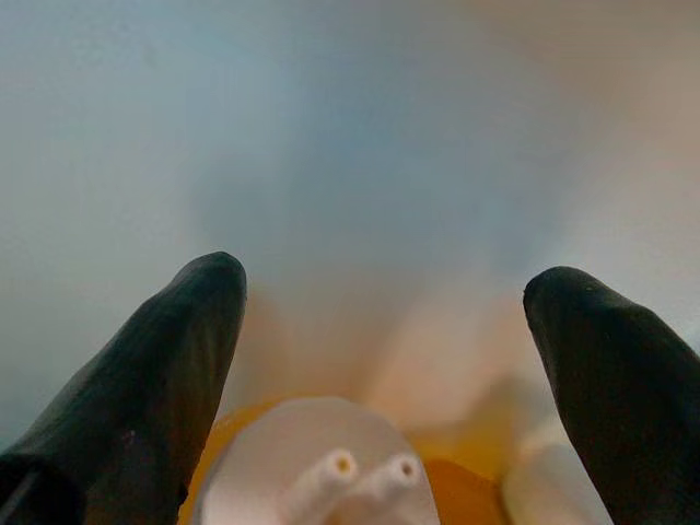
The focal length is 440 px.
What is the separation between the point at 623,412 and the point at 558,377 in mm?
20

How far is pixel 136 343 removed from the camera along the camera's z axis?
0.063 meters

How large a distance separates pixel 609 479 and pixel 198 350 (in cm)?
7.1

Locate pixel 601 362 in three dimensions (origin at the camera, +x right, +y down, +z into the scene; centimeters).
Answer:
(4.2, 1.8, 7.3)

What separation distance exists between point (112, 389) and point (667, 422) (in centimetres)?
7.5

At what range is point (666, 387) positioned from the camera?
61 mm

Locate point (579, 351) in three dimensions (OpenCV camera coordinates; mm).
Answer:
(42, 17, 80)

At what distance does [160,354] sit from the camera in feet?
0.205

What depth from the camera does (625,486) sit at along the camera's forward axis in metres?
0.068

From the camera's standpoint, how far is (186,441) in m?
0.068

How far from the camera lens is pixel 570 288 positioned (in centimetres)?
8.7

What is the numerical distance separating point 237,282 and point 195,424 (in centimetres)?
3.1

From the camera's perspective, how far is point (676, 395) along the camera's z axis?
0.059 m

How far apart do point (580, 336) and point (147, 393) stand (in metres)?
0.072

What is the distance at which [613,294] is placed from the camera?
82 mm

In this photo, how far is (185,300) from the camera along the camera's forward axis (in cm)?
7.3

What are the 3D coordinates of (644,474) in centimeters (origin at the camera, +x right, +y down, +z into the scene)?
(4.3, 3.2, 6.4)
